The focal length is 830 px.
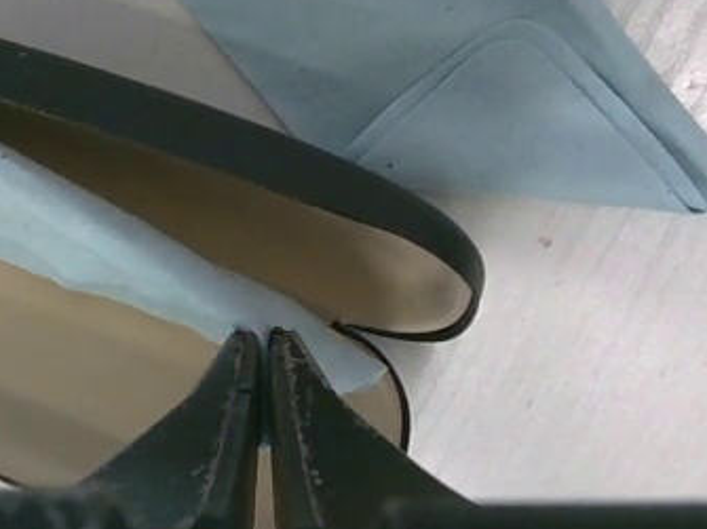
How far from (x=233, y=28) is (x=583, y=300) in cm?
9.8

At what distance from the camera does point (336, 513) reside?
0.235ft

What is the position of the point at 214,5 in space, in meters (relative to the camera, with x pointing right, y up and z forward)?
(-0.031, 0.057, 0.178)

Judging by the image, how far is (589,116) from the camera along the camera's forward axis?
171mm

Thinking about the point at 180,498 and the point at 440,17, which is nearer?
the point at 180,498

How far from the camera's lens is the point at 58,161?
0.16 metres

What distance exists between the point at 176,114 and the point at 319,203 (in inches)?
1.18

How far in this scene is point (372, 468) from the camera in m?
0.09

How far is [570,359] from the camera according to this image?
0.19 m

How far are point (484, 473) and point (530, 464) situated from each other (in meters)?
0.01

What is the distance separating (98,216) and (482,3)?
8.8 centimetres

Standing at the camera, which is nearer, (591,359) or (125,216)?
(125,216)

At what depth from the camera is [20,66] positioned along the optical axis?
0.14 meters

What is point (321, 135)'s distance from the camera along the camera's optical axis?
0.604 ft

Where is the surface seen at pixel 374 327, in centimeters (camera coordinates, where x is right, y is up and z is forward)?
(0.4, -1.4, 18.8)

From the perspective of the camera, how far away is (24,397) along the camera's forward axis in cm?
20.6

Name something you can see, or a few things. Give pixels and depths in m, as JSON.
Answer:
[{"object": "light-blue cloth", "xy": [17, 216], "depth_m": 0.167}]

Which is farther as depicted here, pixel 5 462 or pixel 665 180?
pixel 5 462
